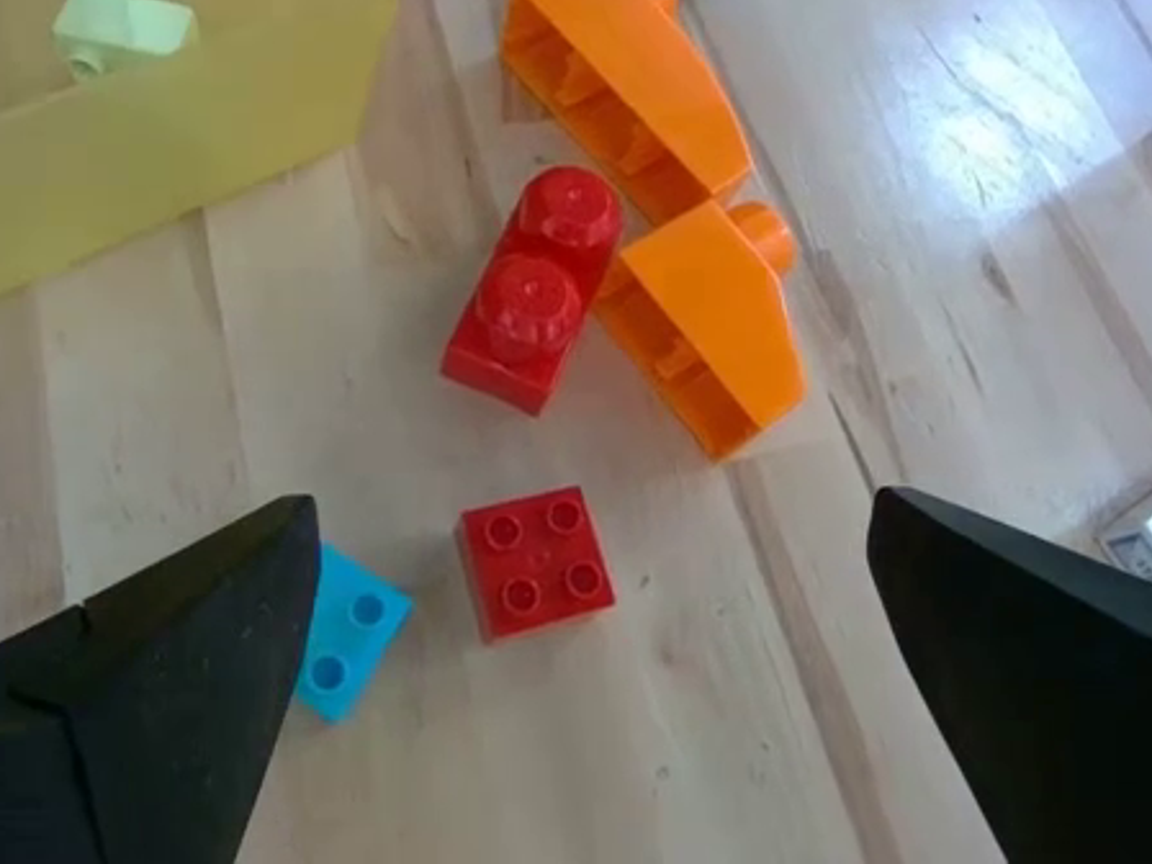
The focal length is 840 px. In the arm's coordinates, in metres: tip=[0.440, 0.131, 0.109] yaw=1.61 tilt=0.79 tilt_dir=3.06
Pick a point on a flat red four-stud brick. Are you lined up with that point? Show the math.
Flat red four-stud brick: pixel (538, 559)
Where the gripper would land if lowered straight down: (518, 653)
Offset right in the picture: about 0.003 m
Offset up in the picture: about 0.021 m
Picture right, in the arm's axes = (cos(yaw), sin(yaw)) = (cos(1.61), sin(1.61)) = (-0.039, 0.999)
Picture up, in the arm's axes = (-sin(yaw), cos(yaw)) = (-0.999, -0.039)
Move = offset right * picture right + offset up * picture up = 0.003 * (-0.039, 0.999) + 0.021 * (-0.999, -0.039) = (-0.021, 0.002) m
Target = tip + move = (0.440, 0.131) + (-0.021, 0.002) = (0.419, 0.133) m
Distance to move = sqrt((-0.021)^2 + 0.002^2) = 0.021 m
Lined up (within 0.02 m)? 0.021 >= 0.02, so no
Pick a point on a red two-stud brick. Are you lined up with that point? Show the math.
Red two-stud brick: pixel (528, 291)
Where the gripper would land if lowered straight down: (518, 653)
Offset right in the picture: about -0.003 m
Offset up in the picture: about 0.085 m
Picture right, in the arm's axes = (cos(yaw), sin(yaw)) = (cos(1.61), sin(1.61)) = (-0.039, 0.999)
Picture up, in the arm's axes = (-sin(yaw), cos(yaw)) = (-0.999, -0.039)
Move = offset right * picture right + offset up * picture up = -0.003 * (-0.039, 0.999) + 0.085 * (-0.999, -0.039) = (-0.085, -0.006) m
Target = tip + move = (0.440, 0.131) + (-0.085, -0.006) = (0.355, 0.125) m
Distance to move = sqrt((-0.085)^2 + (-0.006)^2) = 0.085 m
Lined up (within 0.02 m)? 0.085 >= 0.02, so no
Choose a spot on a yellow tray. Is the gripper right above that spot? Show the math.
Yellow tray: pixel (24, 183)
Where the gripper would land if lowered straight down: (518, 653)
Offset right in the picture: about -0.122 m
Offset up in the picture: about 0.096 m
Picture right, in the arm's axes = (cos(yaw), sin(yaw)) = (cos(1.61), sin(1.61)) = (-0.039, 0.999)
Picture up, in the arm's axes = (-sin(yaw), cos(yaw)) = (-0.999, -0.039)
Move = offset right * picture right + offset up * picture up = -0.122 * (-0.039, 0.999) + 0.096 * (-0.999, -0.039) = (-0.091, -0.126) m
Target = tip + move = (0.440, 0.131) + (-0.091, -0.126) = (0.349, 0.005) m
Distance to move = sqrt((-0.091)^2 + (-0.126)^2) = 0.155 m
Lined up (within 0.02 m)? 0.155 >= 0.02, so no
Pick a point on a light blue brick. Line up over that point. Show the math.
Light blue brick: pixel (343, 633)
Where the gripper would land if lowered straight down: (518, 653)
Offset right in the picture: about -0.043 m
Offset up in the picture: about 0.001 m
Picture right, in the arm's axes = (cos(yaw), sin(yaw)) = (cos(1.61), sin(1.61)) = (-0.039, 0.999)
Picture up, in the arm's axes = (-sin(yaw), cos(yaw)) = (-0.999, -0.039)
Move = offset right * picture right + offset up * picture up = -0.043 * (-0.039, 0.999) + 0.001 * (-0.999, -0.039) = (0.001, -0.043) m
Target = tip + move = (0.440, 0.131) + (0.001, -0.043) = (0.441, 0.088) m
Distance to move = sqrt(0.001^2 + (-0.043)^2) = 0.043 m
Lined up to begin with (within 0.02 m)? 0.043 >= 0.02, so no
